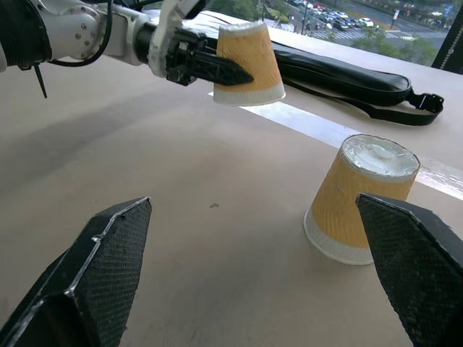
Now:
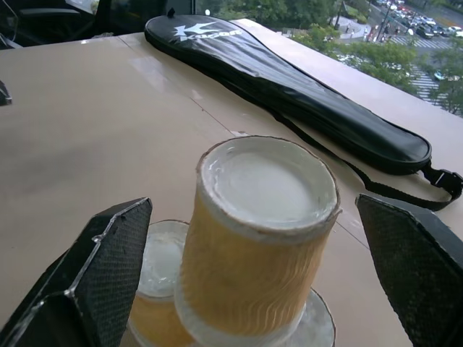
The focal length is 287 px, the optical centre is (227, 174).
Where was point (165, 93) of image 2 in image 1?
hidden
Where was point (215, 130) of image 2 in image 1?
hidden
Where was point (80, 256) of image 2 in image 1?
on the gripper
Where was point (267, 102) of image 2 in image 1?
hidden
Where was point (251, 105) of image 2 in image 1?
hidden
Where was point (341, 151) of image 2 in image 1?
[339, 95]
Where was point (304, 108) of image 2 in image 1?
[301, 64]
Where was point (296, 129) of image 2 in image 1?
[296, 85]
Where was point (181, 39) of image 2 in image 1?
hidden
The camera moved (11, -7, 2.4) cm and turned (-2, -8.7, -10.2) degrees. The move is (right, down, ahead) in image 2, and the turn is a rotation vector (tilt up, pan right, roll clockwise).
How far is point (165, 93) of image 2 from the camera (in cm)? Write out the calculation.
Same point in image 1: hidden, so can't triangulate
Depth by eye ≈ 47.5 cm
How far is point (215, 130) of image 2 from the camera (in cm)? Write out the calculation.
Same point in image 1: hidden, so can't triangulate
Depth by eye ≈ 41.2 cm
